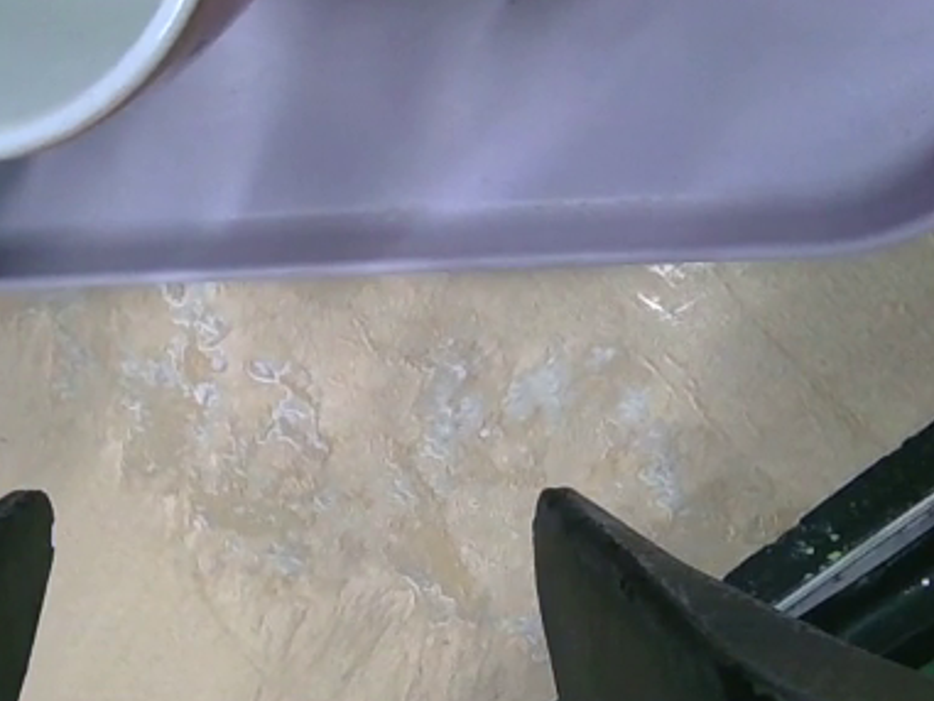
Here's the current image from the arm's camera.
Prompt: For the lavender tray at pixel (x=643, y=96) to come late in a sideways sweep across the picture, which side should the sweep start on, left or right?
Response: Left

Prompt: If the lavender tray at pixel (x=643, y=96) were nudged away from the picture's centre line, which way would it travel, right or left?
Response: Right

